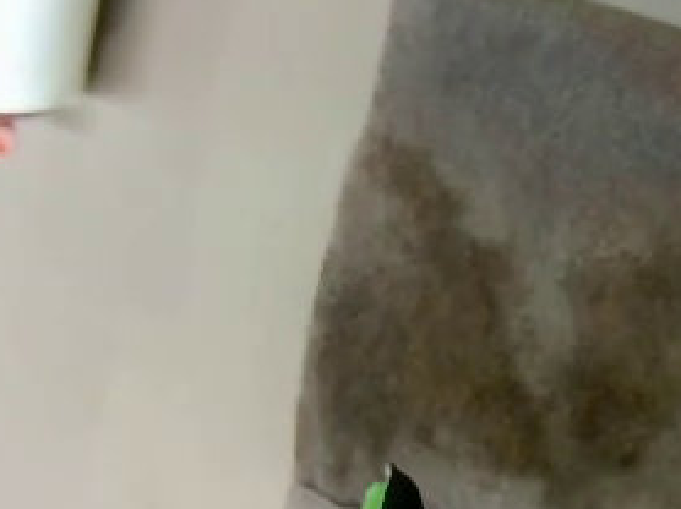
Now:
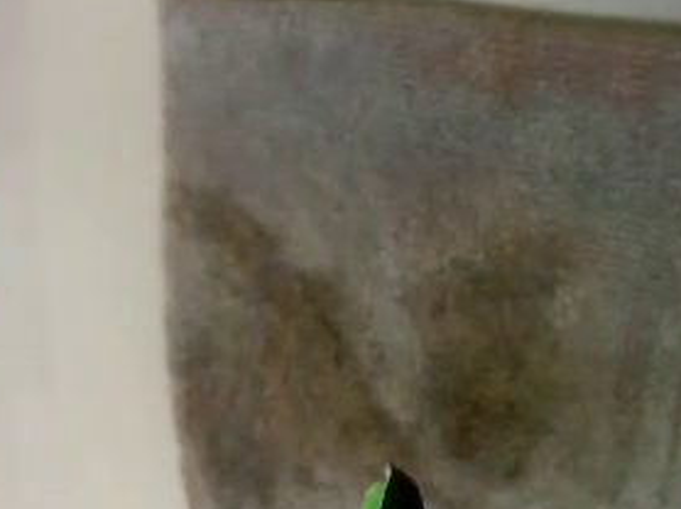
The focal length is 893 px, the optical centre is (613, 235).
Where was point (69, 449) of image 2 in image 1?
[180, 373]
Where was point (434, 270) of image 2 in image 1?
[602, 259]
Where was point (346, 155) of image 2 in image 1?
[542, 143]
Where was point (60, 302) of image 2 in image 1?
[212, 231]
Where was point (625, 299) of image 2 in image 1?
out of view
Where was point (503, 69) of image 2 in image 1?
out of view
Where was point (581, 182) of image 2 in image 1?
out of view
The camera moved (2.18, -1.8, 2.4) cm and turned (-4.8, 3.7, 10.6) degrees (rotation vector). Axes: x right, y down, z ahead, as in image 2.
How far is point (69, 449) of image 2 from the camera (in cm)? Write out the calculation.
Match in image 1: (180, 373)
Lens distortion: too large to triangulate
Estimated depth ≈ 25.6 cm
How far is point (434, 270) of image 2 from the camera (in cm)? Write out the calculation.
Match in image 1: (602, 259)
Lens distortion: small
Corrected for the turn = (602, 259) rotated by (4.8, -3.7, -10.6) degrees = (542, 191)
Disparity in x = 542 − 434 = 108 px
Pixels from centre = 542 − 613 = -71 px
Depth = (focal length × move right − pixels from centre × move ahead) / disparity = (893 × 2.18 − (-71) × 2.4) / 108 = (1946.74 − (-170.4)) / 108 = 2117.14 / 108 = 19.6 cm
